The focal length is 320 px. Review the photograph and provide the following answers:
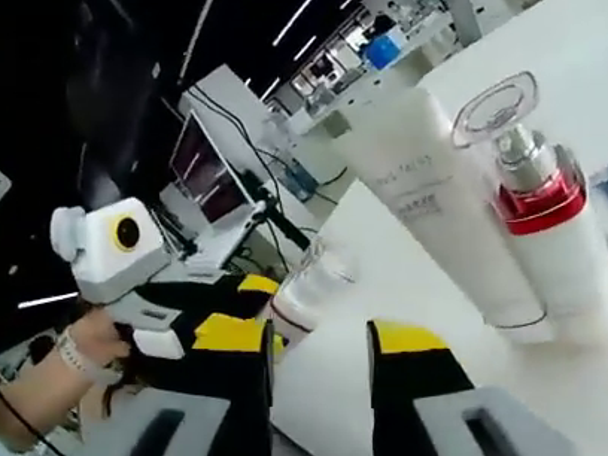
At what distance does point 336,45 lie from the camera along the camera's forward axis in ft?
15.658

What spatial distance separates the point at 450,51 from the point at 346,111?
1.273m

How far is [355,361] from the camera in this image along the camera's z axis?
301mm

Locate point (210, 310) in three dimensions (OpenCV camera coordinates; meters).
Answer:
(-0.068, 0.062, 0.218)

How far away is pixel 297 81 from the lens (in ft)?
16.521

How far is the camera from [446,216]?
0.129m

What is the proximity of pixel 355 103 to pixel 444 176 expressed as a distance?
297.2 centimetres

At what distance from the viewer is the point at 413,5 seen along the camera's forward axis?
4166 mm

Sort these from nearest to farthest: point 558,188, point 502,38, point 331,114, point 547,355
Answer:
1. point 558,188
2. point 547,355
3. point 502,38
4. point 331,114

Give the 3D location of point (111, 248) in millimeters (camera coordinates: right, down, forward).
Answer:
(-136, 19, 193)

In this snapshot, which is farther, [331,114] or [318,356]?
[331,114]

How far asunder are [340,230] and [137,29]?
0.518 meters

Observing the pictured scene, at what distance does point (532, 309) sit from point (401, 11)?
230.98 inches

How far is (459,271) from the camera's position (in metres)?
0.146

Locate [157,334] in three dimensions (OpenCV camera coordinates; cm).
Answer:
(-8.9, 6.7, 16.9)

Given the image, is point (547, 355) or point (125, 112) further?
point (125, 112)

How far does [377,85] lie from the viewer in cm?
250.3

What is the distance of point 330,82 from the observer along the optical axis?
4957mm

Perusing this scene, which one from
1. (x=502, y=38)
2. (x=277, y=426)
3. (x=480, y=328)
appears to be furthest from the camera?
(x=502, y=38)

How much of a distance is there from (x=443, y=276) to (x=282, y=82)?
217.68 inches

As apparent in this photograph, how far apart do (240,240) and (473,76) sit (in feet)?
2.106

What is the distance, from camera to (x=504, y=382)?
6.31 inches

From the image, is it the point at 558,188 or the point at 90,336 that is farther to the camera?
the point at 90,336
